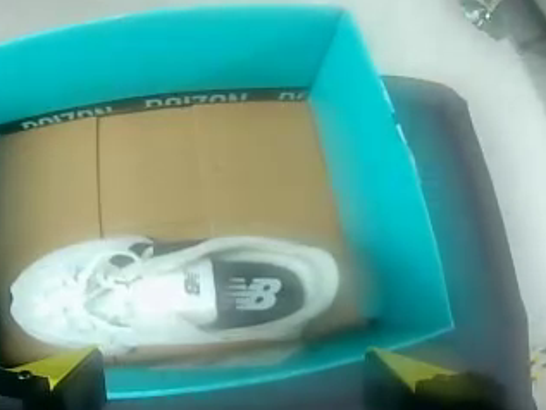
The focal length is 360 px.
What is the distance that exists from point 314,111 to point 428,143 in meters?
0.164

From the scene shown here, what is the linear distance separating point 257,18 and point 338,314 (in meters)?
0.297

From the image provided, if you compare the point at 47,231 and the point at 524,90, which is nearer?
the point at 47,231

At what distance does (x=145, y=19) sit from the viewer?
0.854 feet

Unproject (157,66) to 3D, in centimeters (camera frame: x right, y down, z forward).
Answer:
(-11.0, -13.7, 32.4)

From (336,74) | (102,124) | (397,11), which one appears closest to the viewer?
(336,74)

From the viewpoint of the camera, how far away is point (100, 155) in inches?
14.44

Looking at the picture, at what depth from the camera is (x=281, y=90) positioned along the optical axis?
0.411m

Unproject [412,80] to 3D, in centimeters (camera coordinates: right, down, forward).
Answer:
(20.7, -18.3, 48.5)

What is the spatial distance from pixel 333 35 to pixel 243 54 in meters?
0.092

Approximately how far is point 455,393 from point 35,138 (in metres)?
0.446

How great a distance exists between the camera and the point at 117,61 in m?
0.299

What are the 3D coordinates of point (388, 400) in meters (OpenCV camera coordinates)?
(0.033, 0.053, 0.087)

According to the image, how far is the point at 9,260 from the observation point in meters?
0.313

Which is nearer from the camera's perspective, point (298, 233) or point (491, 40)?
point (298, 233)

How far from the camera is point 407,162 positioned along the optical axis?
26.6 centimetres

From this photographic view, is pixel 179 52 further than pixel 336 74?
No

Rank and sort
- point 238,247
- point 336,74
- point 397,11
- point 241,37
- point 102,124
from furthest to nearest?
point 397,11, point 102,124, point 336,74, point 241,37, point 238,247

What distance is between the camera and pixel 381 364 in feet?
0.311

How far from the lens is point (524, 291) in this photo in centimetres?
128.3

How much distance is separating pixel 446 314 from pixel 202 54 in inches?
12.12

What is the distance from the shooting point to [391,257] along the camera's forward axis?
31.3 cm

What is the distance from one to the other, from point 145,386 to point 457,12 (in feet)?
7.845
